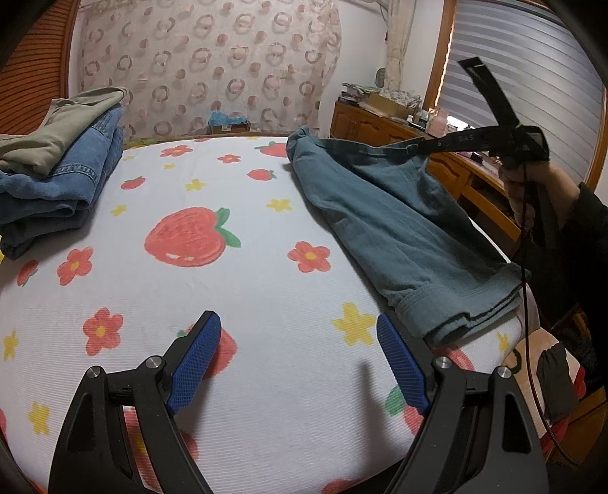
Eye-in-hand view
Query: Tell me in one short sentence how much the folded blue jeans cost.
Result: I can't tell the price of the jeans from the photo.
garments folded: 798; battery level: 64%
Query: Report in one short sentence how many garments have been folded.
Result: 798 garments have been folded.
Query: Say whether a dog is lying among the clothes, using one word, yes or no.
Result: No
Query: Depth to the spot at pixel [114, 152], please. Reply in plain English.
Result: Around 23 cm.
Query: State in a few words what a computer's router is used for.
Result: Directing traffic between networks
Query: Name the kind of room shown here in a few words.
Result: A bedroom
